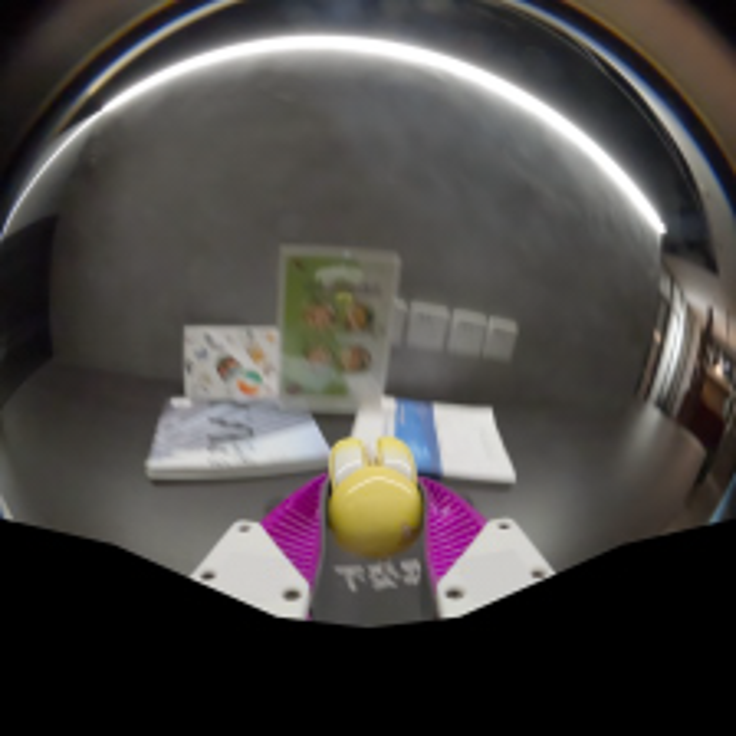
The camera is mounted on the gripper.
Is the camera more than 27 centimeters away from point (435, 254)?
yes
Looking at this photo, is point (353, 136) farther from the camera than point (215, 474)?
yes
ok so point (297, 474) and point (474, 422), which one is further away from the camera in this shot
point (474, 422)
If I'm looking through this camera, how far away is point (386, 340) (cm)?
55.0
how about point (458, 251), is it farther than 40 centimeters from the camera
yes
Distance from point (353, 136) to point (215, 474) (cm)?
67.9
